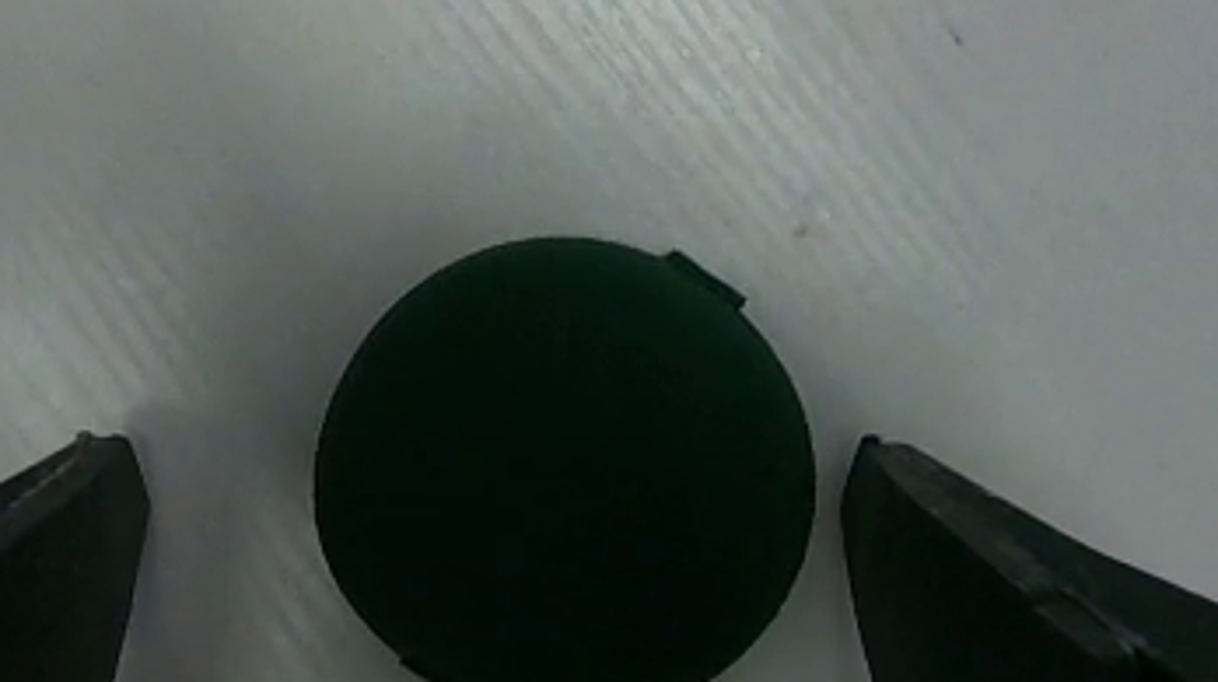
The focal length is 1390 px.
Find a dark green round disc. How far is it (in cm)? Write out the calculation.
Position in the image: (572, 480)
Edge pixels: (316, 480), (813, 480)
Apparent size = 813 - 316 = 497 px
Real size: about 5.2 cm
Distance from the camera = focal length * real size / apparent size = 1390 * 5.2 / 497 = 14.5 cm
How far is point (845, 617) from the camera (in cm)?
15.0
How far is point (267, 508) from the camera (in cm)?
15.1
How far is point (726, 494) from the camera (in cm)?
14.2
